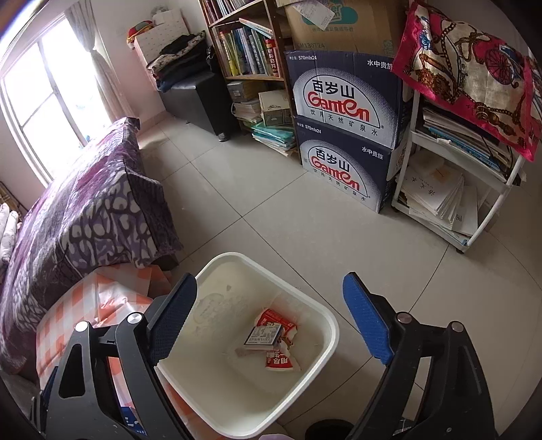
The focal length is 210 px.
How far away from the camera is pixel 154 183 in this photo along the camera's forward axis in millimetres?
484

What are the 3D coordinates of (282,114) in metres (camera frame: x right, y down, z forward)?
(0.043, -0.410, 0.729)

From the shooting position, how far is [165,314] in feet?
0.242

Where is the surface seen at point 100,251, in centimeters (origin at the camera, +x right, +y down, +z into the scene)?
(-43.9, 8.0, 40.2)

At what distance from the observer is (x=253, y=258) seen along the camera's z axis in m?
0.621

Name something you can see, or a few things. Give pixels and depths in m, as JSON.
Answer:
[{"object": "white bin", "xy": [325, 318], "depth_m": 0.234}, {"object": "blue box", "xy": [264, 336], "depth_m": 0.418}]

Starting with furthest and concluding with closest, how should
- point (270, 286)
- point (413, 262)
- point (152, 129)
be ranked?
point (152, 129), point (413, 262), point (270, 286)

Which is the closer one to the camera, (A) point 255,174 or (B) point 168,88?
(A) point 255,174

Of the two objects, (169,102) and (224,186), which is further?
(169,102)

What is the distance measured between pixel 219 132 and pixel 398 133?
942 millimetres

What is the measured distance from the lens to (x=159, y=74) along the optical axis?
44.74 inches

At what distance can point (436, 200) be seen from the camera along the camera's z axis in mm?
455

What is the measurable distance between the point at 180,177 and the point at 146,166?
49.2 cm

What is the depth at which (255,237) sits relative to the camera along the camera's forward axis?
669mm

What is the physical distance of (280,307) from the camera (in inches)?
16.96

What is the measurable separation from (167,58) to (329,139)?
1.453m

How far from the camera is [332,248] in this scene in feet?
1.922

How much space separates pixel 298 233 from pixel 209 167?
620 mm
